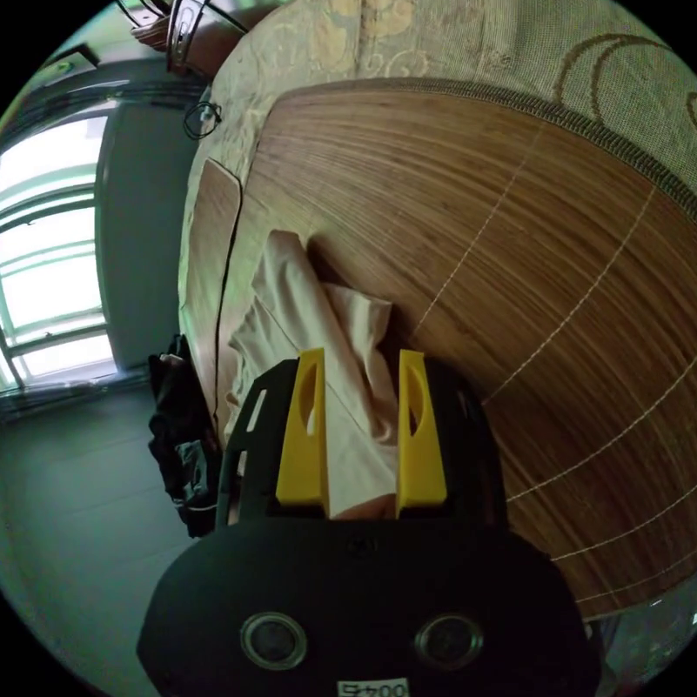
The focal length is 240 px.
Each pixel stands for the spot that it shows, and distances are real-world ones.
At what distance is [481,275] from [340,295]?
0.106 metres

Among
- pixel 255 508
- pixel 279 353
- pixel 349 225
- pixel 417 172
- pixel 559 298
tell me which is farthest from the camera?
pixel 279 353

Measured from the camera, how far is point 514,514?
0.105 metres

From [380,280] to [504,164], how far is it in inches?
4.27

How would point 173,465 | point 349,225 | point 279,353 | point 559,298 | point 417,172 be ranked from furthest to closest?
point 173,465 > point 279,353 > point 349,225 > point 417,172 > point 559,298

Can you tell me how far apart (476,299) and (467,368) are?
3.9 cm

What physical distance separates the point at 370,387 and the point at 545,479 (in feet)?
0.410

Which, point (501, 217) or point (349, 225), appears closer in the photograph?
point (501, 217)

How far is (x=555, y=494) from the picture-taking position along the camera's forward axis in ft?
0.283

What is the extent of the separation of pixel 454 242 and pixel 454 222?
0.012 m

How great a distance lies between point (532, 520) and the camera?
9.6 cm

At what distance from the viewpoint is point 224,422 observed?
62.9 cm

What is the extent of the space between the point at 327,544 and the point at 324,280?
0.201 m

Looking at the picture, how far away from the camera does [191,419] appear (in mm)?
847

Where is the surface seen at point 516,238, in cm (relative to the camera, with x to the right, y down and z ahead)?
(8.1, -5.5, 9.4)

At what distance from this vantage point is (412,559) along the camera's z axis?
1.52 inches

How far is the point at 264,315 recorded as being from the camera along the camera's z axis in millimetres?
298

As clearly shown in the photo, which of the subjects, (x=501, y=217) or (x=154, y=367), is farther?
(x=154, y=367)

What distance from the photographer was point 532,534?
95 mm

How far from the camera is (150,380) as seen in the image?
0.921m

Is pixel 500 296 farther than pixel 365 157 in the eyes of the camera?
No

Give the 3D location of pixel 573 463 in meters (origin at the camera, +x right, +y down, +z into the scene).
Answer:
(0.114, 0.058, 0.080)

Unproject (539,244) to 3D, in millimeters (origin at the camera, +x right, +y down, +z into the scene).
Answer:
(88, -50, 85)
